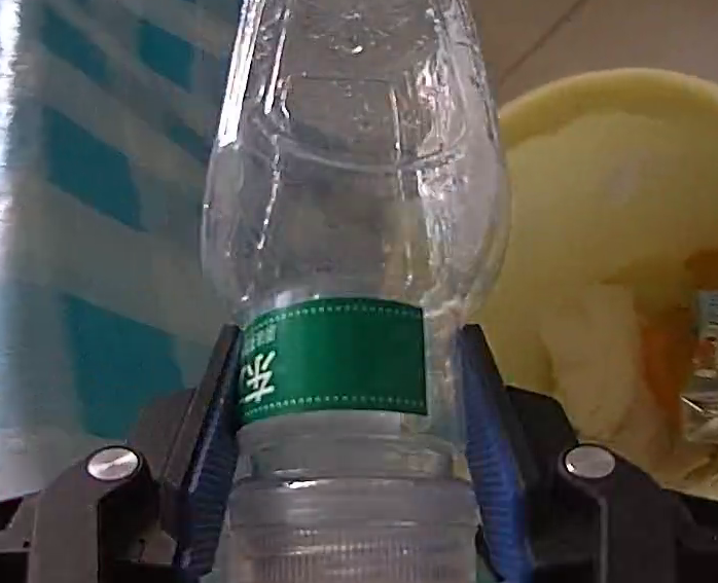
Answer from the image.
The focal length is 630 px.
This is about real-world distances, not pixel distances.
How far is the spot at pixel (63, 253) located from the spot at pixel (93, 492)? They're about 17.3 cm apart.
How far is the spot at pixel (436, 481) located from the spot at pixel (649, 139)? They're about 26.8 cm apart.
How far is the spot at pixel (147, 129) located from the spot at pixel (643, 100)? They're about 28.2 cm apart.
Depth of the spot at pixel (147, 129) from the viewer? The spot at pixel (147, 129) sits about 36.2 cm away.
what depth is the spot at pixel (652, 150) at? Roughly 30.6 cm from the viewpoint.
